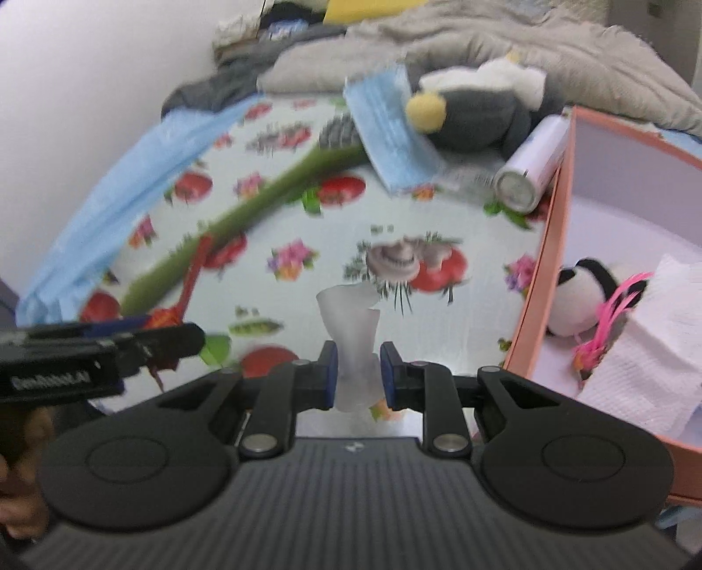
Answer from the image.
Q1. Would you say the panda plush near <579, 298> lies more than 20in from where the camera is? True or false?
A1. false

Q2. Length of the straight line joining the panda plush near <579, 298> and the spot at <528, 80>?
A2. 14.3in

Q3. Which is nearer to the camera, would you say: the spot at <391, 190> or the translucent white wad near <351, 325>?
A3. the translucent white wad near <351, 325>

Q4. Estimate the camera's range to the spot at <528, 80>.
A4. 14.8in

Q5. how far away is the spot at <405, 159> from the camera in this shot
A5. 16.2in

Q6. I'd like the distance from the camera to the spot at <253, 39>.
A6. 55.9in

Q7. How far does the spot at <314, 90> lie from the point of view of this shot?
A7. 25.0in

